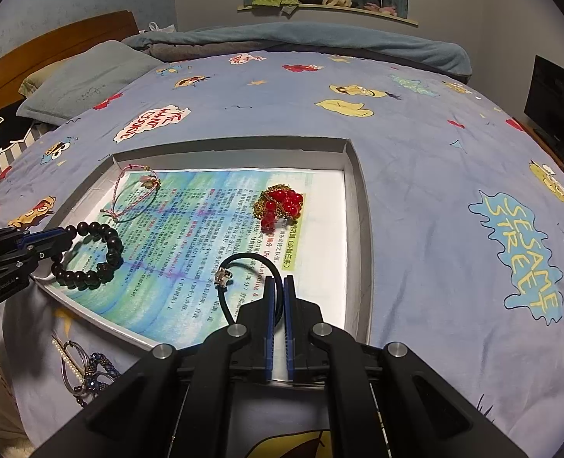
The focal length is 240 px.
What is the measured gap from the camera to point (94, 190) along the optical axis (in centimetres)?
22.4

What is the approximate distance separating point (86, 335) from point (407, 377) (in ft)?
0.68

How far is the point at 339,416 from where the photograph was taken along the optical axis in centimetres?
4.4

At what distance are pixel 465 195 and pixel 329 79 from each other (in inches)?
17.84

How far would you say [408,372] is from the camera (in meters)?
0.06

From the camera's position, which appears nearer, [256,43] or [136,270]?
[136,270]

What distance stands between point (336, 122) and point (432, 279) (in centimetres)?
25.4

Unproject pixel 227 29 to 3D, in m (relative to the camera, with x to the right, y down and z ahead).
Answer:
(-0.262, -0.988, 0.847)

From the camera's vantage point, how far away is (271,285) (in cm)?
11.5

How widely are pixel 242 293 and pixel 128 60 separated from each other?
1.28 meters

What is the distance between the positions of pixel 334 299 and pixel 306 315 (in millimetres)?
47

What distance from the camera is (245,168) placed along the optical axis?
0.23 m

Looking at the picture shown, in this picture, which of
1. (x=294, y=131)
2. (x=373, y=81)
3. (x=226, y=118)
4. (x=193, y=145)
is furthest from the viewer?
(x=373, y=81)

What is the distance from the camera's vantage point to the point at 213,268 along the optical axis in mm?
156

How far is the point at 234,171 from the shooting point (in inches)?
9.11

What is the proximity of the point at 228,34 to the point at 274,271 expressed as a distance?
121.4 cm

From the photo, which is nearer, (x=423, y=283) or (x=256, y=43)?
(x=423, y=283)

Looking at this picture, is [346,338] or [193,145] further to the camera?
[193,145]

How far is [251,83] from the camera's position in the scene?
49.3 centimetres

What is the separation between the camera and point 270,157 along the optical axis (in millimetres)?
222

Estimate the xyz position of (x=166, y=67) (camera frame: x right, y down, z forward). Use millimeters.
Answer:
(-509, -716, 778)

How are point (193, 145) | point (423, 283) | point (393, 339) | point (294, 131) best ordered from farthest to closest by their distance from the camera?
1. point (294, 131)
2. point (193, 145)
3. point (423, 283)
4. point (393, 339)

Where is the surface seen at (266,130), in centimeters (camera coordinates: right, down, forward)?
(-2.0, -13.2, 30.1)
